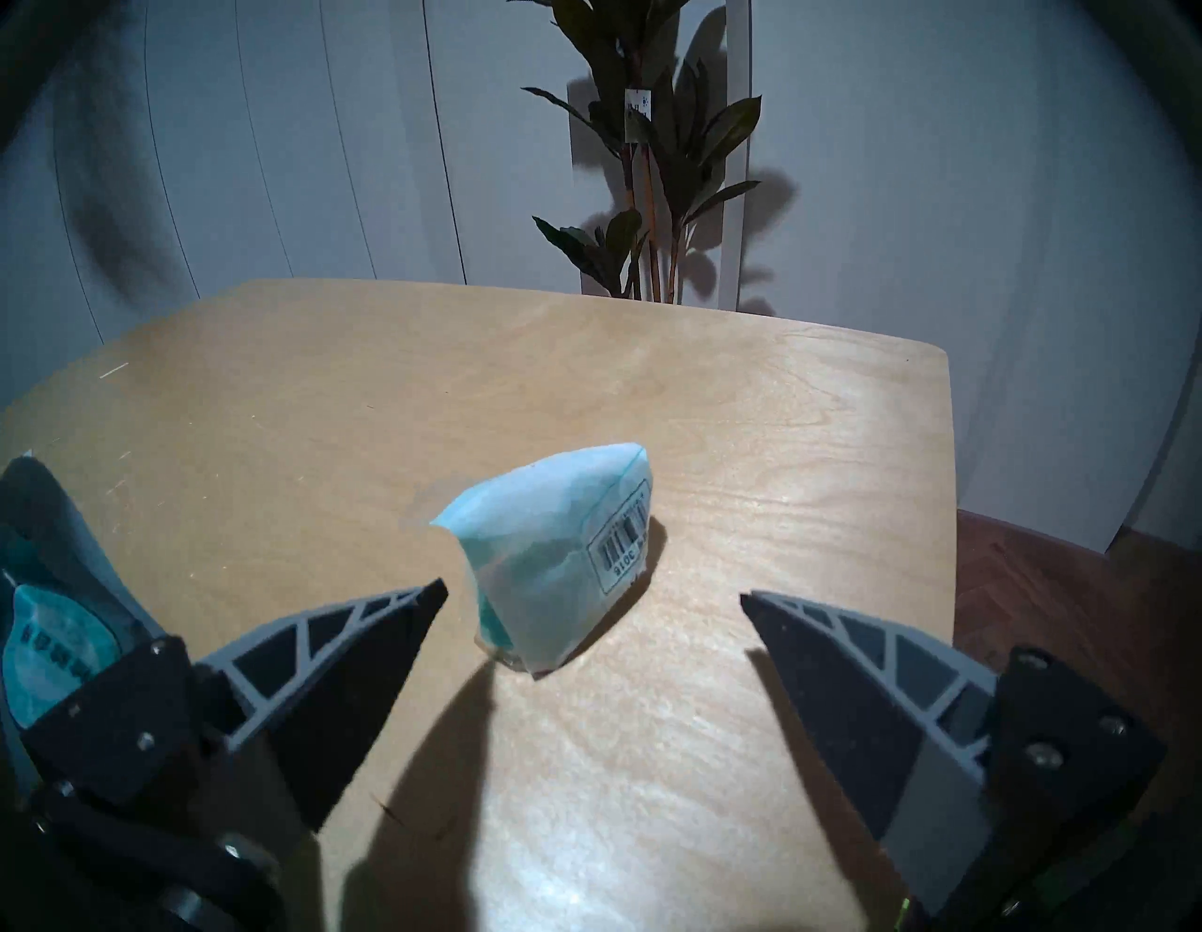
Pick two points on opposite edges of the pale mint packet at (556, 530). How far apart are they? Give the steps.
Actual size ≈ 5.1 cm
Opposite edges: (529, 465), (596, 622)
Apparent size = √((596 - 529)² + (622 - 465)²) = 171 px
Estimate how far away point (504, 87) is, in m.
1.48
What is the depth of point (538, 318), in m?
0.42
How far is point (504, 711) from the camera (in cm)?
12.8
